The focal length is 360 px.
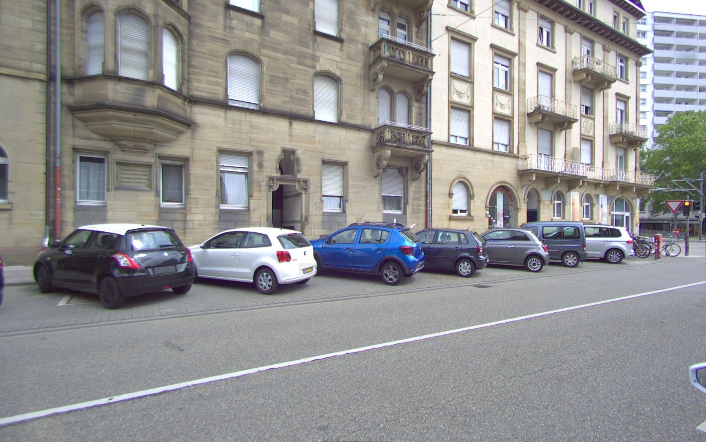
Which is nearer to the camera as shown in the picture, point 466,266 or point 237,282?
point 237,282

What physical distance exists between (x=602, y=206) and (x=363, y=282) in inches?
1013

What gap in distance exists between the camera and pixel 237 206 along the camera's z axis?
13.9m

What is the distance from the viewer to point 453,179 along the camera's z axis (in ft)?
64.3

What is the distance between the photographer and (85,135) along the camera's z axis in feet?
36.9

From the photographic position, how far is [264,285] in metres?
8.35

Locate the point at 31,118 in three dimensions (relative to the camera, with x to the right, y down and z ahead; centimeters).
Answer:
(-950, -297, 1062)

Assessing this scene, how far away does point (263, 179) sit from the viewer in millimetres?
14121

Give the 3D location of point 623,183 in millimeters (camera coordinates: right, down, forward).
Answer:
(21048, -3036, 28516)

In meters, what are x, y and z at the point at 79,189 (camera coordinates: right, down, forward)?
(-8.79, -1.05, 11.52)

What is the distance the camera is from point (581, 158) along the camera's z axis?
2647 cm

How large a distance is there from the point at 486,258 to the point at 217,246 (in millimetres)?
8421

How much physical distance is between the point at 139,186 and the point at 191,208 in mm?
1709

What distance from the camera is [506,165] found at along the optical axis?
21736 millimetres

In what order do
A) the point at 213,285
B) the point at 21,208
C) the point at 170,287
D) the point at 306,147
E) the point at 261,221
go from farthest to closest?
the point at 306,147
the point at 261,221
the point at 21,208
the point at 213,285
the point at 170,287

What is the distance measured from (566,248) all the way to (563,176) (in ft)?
39.0

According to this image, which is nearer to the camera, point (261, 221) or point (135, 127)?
point (135, 127)

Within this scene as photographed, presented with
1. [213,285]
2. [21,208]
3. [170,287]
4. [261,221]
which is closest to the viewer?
[170,287]

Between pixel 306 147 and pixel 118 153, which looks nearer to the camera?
pixel 118 153

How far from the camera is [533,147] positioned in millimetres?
23178

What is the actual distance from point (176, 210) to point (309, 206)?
4982 mm

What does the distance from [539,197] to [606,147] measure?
9641 mm

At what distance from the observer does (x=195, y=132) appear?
12899mm
